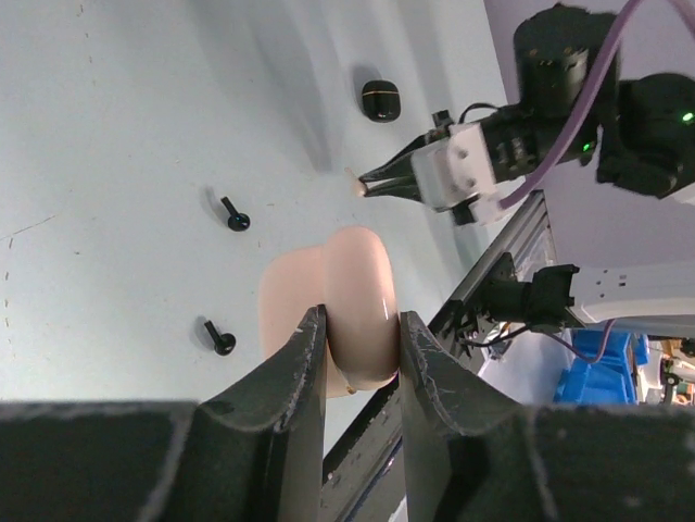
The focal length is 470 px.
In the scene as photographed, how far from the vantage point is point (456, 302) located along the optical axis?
654 mm

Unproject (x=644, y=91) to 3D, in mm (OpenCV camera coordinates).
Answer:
(222, -127, 335)

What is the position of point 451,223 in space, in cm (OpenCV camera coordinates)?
(14.7, -5.3, 65.2)

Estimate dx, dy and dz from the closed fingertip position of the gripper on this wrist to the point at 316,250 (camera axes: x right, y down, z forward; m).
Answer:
(-0.017, -0.023, 0.012)

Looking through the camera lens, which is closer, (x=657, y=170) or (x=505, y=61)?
(x=657, y=170)

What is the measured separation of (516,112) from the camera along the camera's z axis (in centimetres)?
36.5

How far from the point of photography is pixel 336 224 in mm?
482

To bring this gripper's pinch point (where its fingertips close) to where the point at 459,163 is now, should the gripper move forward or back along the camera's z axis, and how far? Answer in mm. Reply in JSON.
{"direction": "forward", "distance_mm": 159}

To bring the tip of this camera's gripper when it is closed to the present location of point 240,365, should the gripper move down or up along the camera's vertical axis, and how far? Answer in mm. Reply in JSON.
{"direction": "down", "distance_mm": 69}

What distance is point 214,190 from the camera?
15.01 inches

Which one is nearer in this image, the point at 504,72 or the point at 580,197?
the point at 504,72

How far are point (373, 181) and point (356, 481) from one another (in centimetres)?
31.4

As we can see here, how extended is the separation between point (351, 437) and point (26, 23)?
436 mm

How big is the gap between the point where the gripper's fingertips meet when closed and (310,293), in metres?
0.022

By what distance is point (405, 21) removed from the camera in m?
0.578

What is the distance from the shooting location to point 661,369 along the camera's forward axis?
1.405m

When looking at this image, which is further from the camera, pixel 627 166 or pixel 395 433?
pixel 395 433

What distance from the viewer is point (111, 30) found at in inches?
12.82

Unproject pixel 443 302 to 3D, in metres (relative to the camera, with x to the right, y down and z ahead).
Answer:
(0.132, 0.057, 0.634)

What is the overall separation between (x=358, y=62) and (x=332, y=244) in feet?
1.375

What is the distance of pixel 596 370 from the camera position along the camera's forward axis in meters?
0.948

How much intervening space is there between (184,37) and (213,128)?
0.070 meters

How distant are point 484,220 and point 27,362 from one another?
307 millimetres

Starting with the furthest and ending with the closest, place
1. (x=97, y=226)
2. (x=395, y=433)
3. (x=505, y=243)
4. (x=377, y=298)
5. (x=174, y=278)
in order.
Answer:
(x=505, y=243)
(x=395, y=433)
(x=174, y=278)
(x=97, y=226)
(x=377, y=298)

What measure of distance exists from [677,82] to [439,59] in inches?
14.05

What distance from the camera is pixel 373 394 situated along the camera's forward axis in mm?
524

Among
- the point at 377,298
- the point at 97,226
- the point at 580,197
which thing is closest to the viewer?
the point at 377,298
